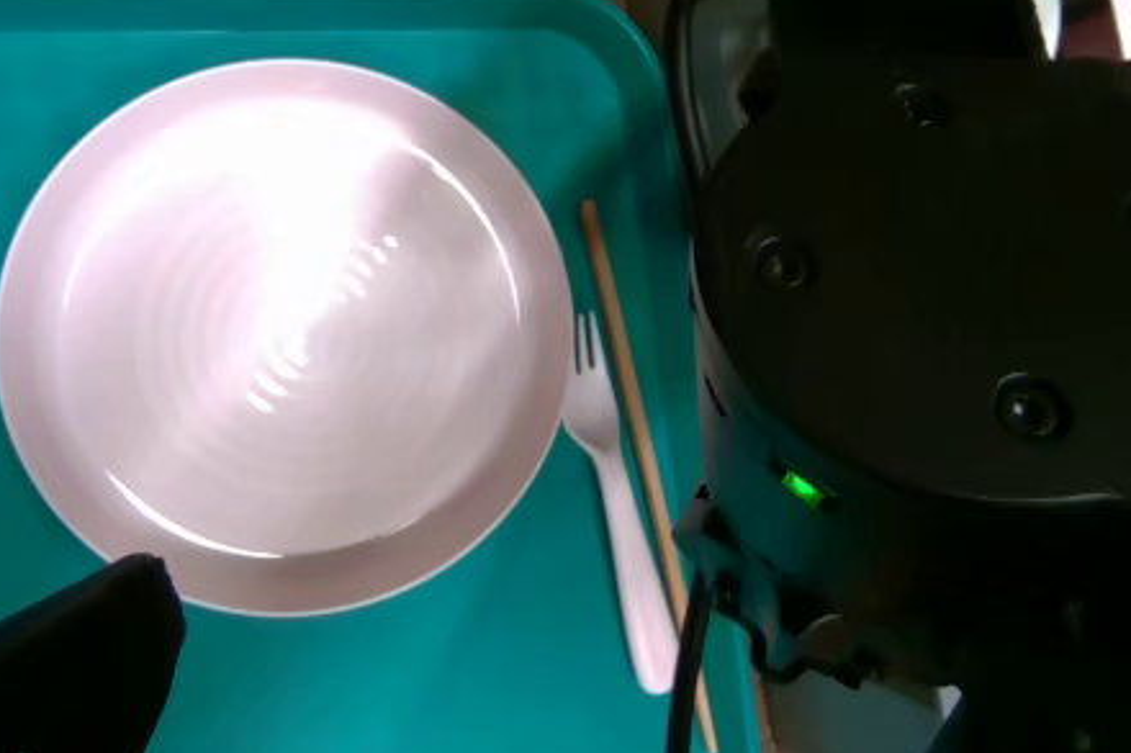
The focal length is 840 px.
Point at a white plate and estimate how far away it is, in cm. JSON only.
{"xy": [281, 317], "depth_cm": 29.1}
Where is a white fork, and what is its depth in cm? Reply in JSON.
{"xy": [589, 397], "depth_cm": 33.2}
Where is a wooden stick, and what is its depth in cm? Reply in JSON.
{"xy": [589, 209], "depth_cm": 34.0}
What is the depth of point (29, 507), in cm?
26.3
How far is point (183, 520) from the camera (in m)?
0.274
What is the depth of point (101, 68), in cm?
27.9
